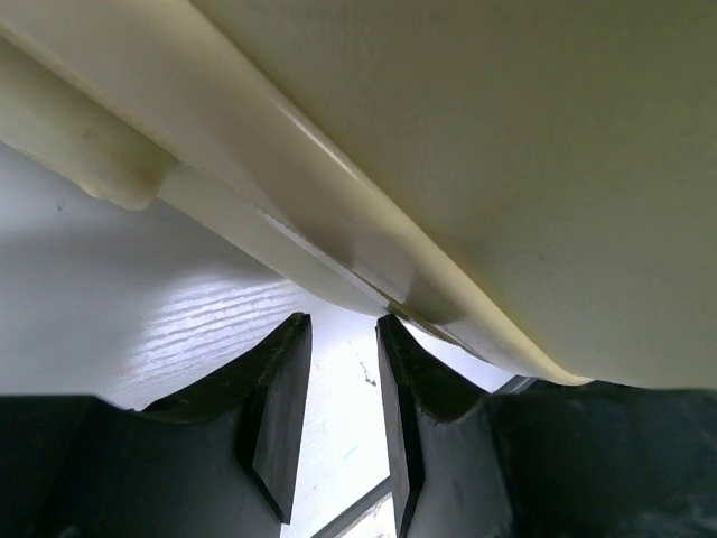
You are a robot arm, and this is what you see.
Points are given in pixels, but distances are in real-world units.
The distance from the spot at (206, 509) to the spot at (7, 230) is 12.4 centimeters.
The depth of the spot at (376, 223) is 7.9 centimeters.
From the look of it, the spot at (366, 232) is 8.2 centimeters from the camera.
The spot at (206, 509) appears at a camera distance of 6.2 centimeters.
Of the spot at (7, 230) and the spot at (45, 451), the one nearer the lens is the spot at (45, 451).
